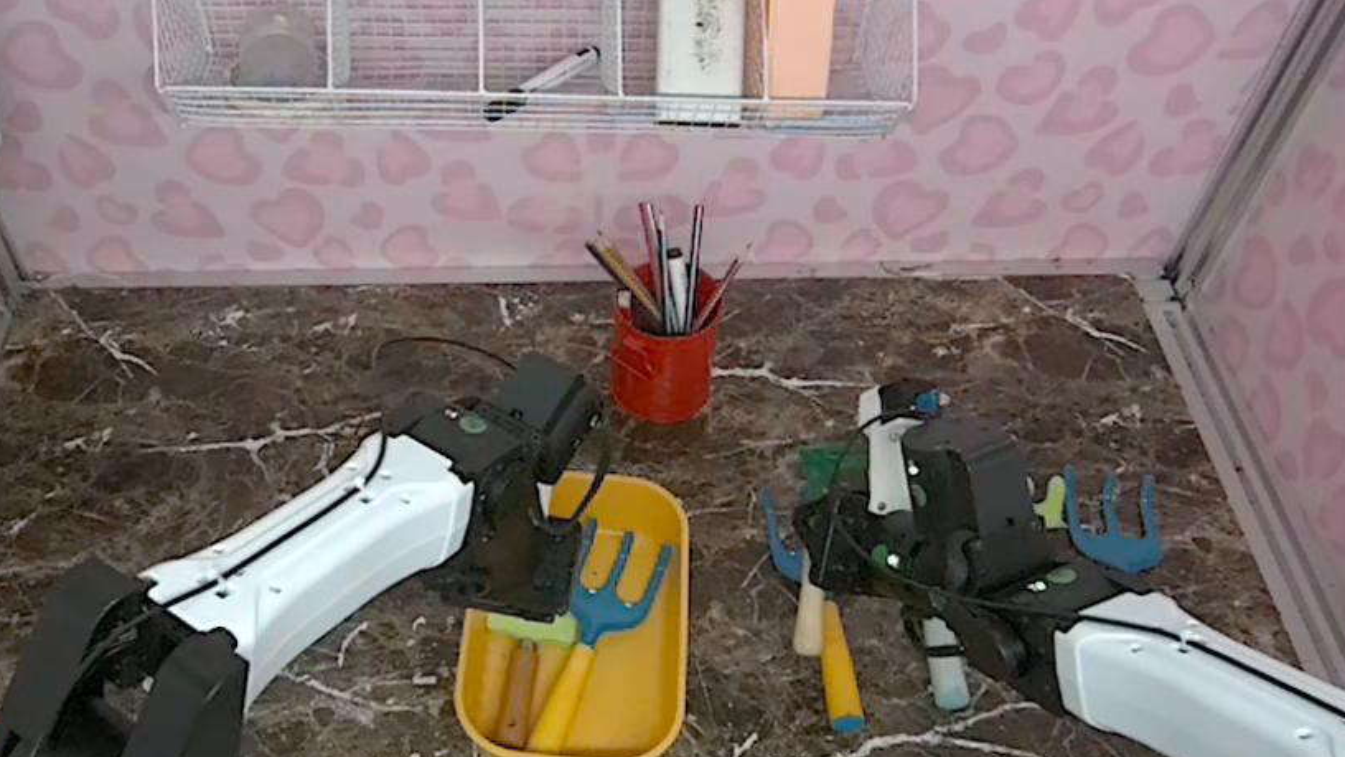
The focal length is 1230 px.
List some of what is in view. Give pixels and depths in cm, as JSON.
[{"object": "teal cultivator yellow handle", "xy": [1115, 545], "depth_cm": 103.7}, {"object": "pen on shelf", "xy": [584, 60], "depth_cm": 100.7}, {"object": "red pencil cup", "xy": [661, 352], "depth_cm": 107.1}]
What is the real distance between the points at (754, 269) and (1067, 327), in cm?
30.4
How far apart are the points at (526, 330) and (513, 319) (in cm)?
2.2
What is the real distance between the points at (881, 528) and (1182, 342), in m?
0.594
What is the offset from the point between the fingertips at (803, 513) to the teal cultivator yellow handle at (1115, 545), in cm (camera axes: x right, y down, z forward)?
28.9, 4.0, 12.4
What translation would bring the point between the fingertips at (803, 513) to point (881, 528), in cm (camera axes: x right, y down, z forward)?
2.6, -0.2, -11.1
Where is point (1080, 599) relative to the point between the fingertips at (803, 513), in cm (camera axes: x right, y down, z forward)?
8.8, 1.6, -26.6
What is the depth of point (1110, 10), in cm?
105.8
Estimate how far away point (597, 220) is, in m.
1.234
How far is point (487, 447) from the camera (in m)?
0.664
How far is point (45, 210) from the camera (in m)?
1.210
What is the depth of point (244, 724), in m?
0.506
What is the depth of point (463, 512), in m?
0.638
